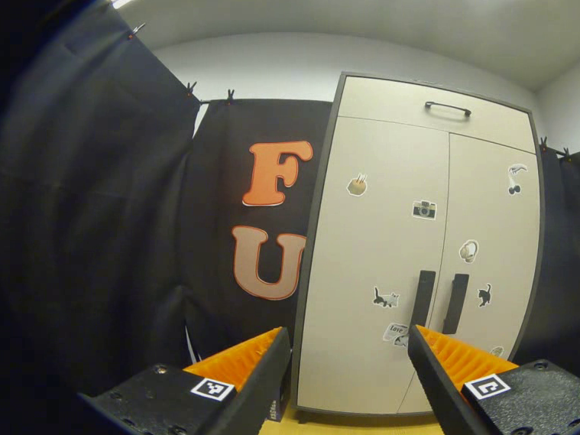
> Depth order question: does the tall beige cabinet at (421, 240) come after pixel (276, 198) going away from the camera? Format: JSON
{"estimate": false}
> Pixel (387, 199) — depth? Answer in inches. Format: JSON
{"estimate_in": 17.3}
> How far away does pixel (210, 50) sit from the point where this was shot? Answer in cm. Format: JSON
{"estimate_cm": 141.9}
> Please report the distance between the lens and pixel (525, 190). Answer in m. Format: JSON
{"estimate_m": 0.350}
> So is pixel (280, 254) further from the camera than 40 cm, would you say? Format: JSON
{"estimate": true}
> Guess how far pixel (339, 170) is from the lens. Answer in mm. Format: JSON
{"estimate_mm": 469}
